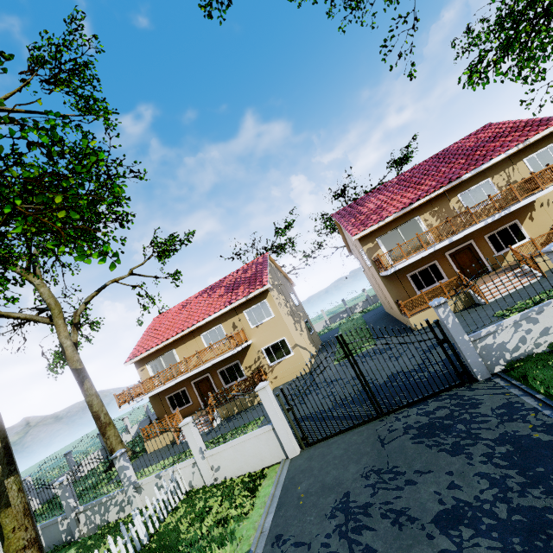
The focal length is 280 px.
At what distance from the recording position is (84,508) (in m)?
11.2

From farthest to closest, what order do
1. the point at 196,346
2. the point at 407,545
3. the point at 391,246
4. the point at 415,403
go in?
1. the point at 391,246
2. the point at 196,346
3. the point at 415,403
4. the point at 407,545

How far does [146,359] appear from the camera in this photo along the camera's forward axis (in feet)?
73.7

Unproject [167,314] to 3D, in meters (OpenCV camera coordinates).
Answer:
(-10.32, 3.63, 26.11)

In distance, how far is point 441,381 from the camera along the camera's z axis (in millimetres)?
9070

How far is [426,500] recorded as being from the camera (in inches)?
203

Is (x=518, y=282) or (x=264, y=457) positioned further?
(x=518, y=282)

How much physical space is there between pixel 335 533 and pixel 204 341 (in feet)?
56.4

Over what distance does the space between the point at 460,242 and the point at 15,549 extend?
23014 mm

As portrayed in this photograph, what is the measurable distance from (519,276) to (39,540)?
2174 centimetres

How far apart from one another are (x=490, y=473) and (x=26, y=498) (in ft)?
39.4

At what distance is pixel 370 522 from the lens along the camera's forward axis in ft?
17.4

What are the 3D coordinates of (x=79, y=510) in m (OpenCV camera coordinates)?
(-8.04, 9.52, 11.27)

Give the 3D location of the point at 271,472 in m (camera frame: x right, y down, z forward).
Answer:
(-0.15, 6.38, 9.02)

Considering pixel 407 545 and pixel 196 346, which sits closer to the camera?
pixel 407 545

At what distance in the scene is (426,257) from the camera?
17.7 metres

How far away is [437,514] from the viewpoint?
4785 mm

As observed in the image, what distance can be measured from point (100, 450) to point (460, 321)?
31477mm

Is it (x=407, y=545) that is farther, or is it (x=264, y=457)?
(x=264, y=457)

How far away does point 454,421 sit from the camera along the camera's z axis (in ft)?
22.5

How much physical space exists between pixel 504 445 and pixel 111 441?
976 inches

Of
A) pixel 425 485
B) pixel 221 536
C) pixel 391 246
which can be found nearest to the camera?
pixel 425 485

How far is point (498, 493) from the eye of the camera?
461cm
